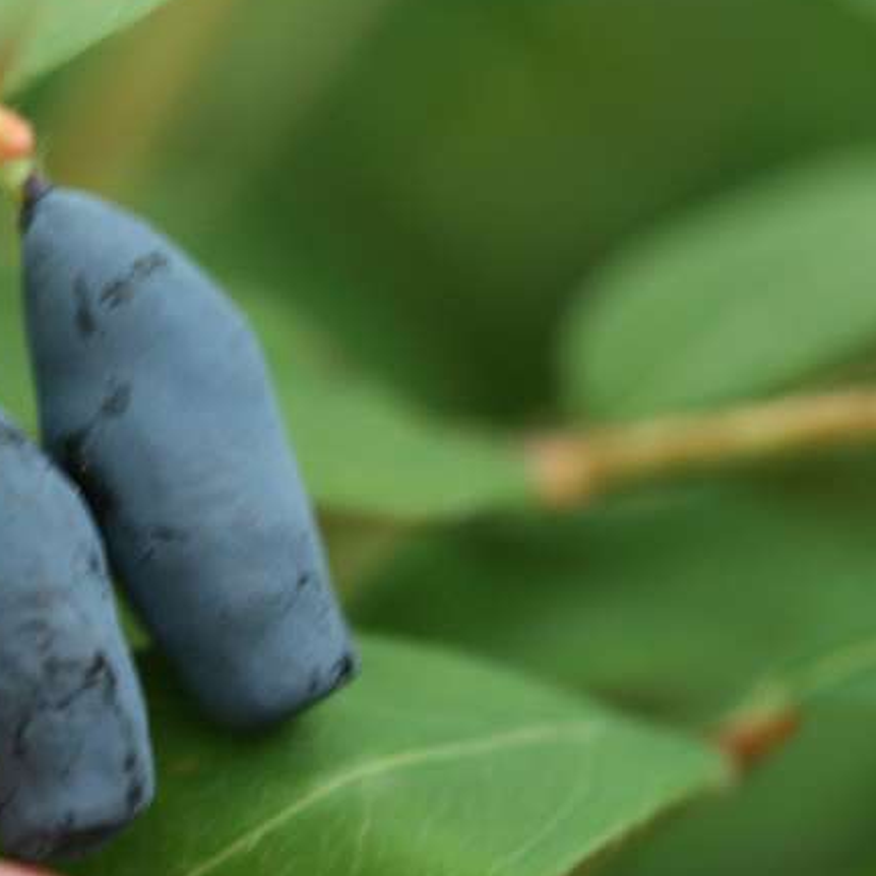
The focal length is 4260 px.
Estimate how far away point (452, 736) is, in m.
0.154
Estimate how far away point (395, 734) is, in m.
0.152
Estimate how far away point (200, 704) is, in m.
0.150
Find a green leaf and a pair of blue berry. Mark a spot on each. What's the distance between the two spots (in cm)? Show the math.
Green leaf: at (311, 874), depth ≈ 14.8 cm
Pair of blue berry: at (94, 525), depth ≈ 14.5 cm
Gap across the image ≈ 1.4 cm
Depth gap = 14.8 − 14.5 = 0.3 cm
Distance = √(gap across the image² + depth gap²) = √(1.4² + 0.3²) = 1.4 cm
